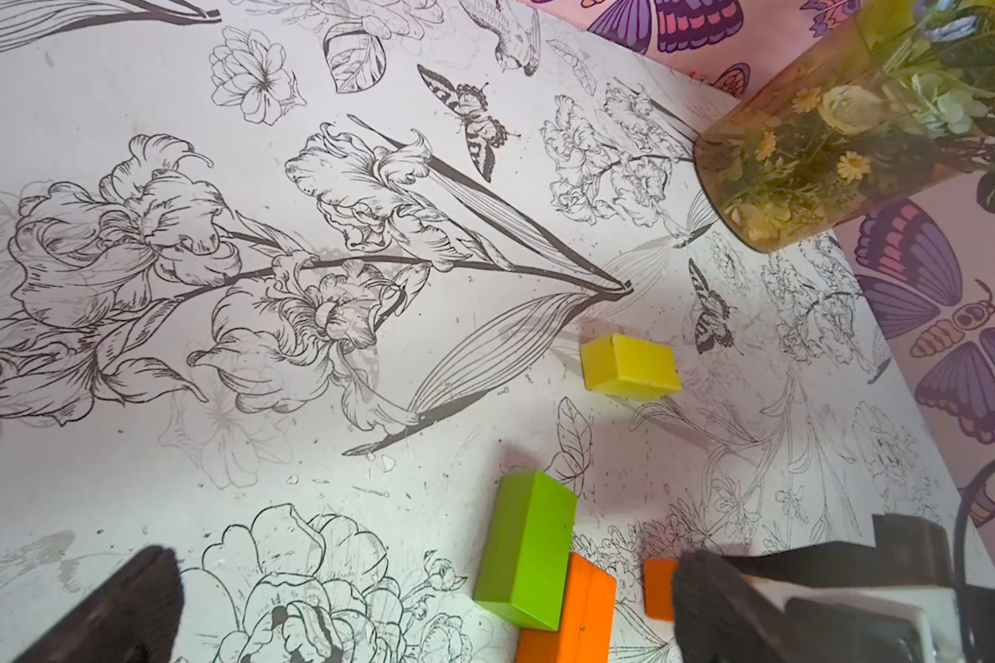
### Which way and how far, on each of its three axes, should the hand travel to reach the green brick at <521, 581>?
a: 0.04 m left / 0.14 m up / 0.09 m forward b: 0.04 m right / 0.14 m down / 0.09 m forward c: 0.04 m left / 0.14 m down / 0.09 m forward d: 0.04 m right / 0.14 m up / 0.09 m forward
b

### Still short of the yellow block at <625, 365> after the jaws advance 0.4 m straight ahead?
a: No b: Yes
a

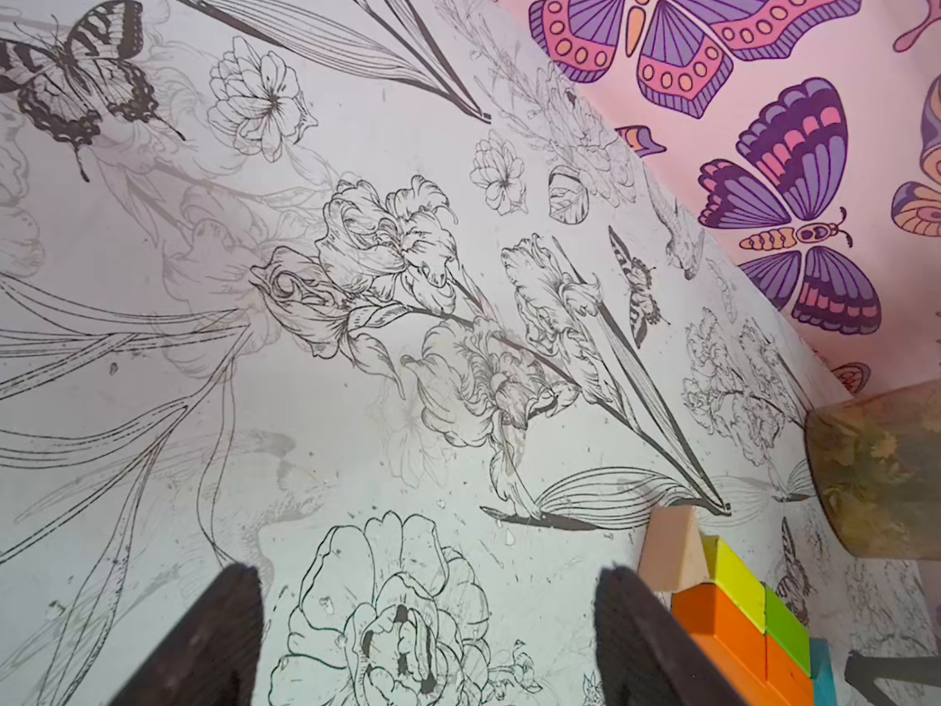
### Which way and how far, on each of its three axes, should the hand travel to reach the green brick at <786, 629>?
a: 0.24 m left / 0.28 m down / 0.18 m forward b: 0.24 m right / 0.28 m down / 0.18 m forward c: 0.24 m right / 0.28 m up / 0.18 m forward d: 0.24 m left / 0.28 m up / 0.18 m forward
b

### Still short of the orange brick at <786, 679> after the jaws advance 0.07 m straight ahead?
a: Yes b: No
a

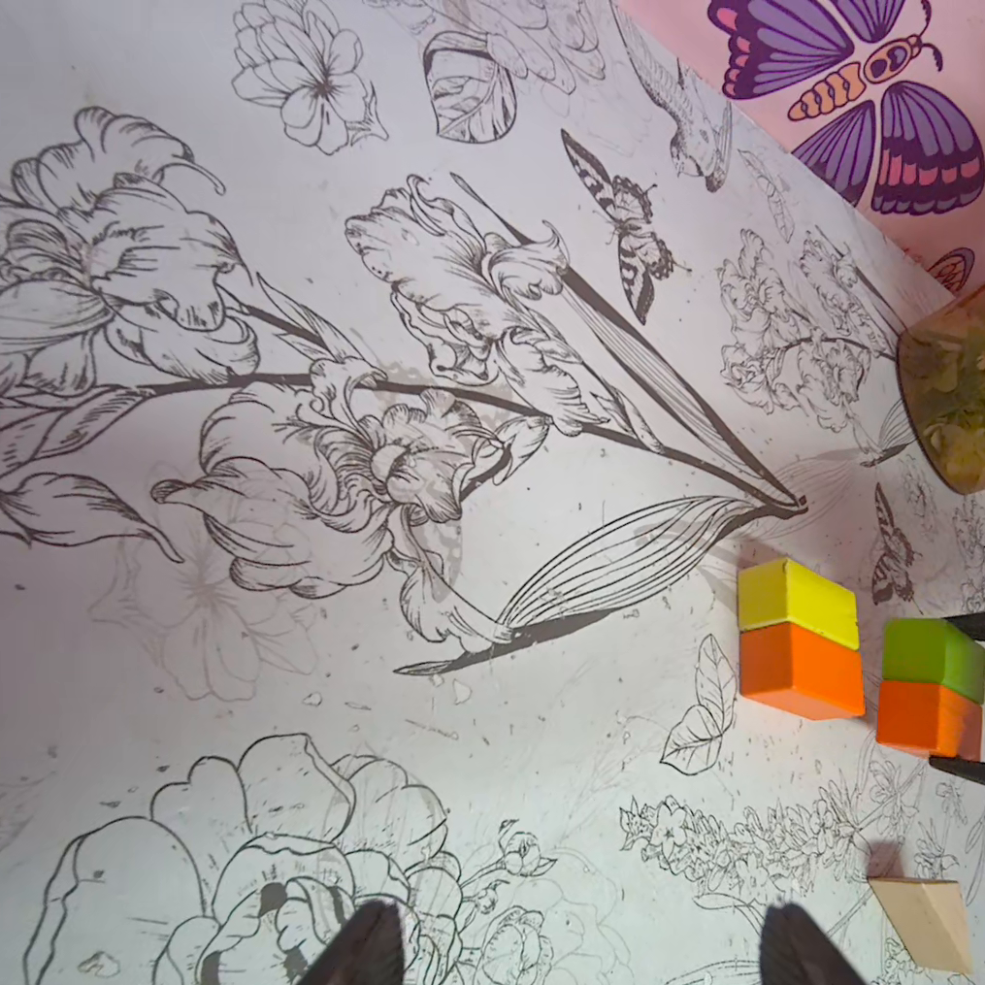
### Still short of the yellow block at <783, 592> after the jaws advance 0.4 m straight ahead?
a: Yes b: No
b

